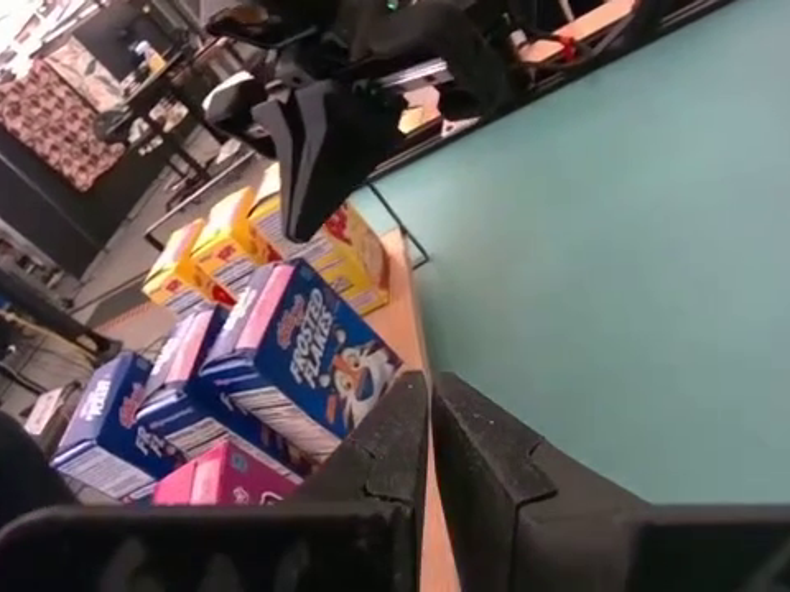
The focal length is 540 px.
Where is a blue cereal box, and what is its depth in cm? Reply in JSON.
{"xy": [303, 367], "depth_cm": 27.0}
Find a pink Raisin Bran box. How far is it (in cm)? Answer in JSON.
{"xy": [227, 477], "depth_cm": 20.5}
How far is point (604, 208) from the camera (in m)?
0.416
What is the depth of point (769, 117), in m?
0.376
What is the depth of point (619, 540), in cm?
3.7
